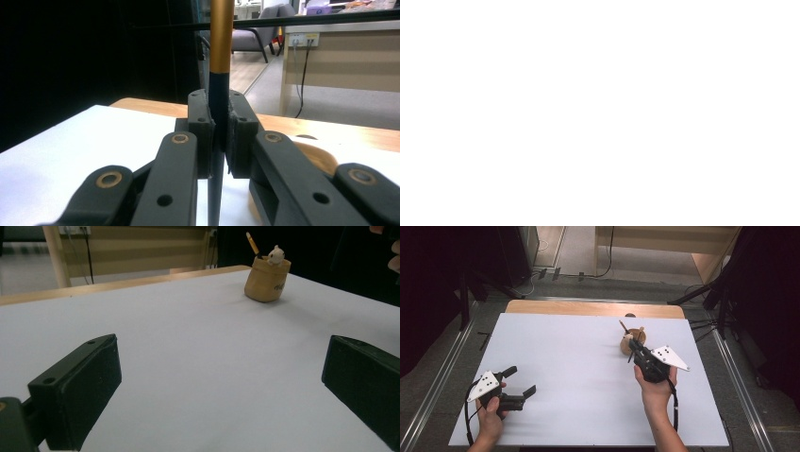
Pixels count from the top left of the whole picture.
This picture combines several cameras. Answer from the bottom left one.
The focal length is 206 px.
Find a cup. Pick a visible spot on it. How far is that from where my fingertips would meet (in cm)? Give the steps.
Where the fingertips would meet: pixel (217, 352), depth ≈ 11.4 cm
Cup: pixel (267, 281), depth ≈ 39.6 cm
Forward = object depth − fingertip depth = 39.6 − 11.4 = 28.2 cm
Right of the fingertips ≈ 12.1 cm
Down from the fingertips ≈ -11.8 cm
Distance = √(forward² + right² + down²) = √(28.2² + 12.1² + (-11.8)²) = 32.9 cm
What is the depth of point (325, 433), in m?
0.178
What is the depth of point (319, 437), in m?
0.175
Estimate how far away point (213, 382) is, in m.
0.216
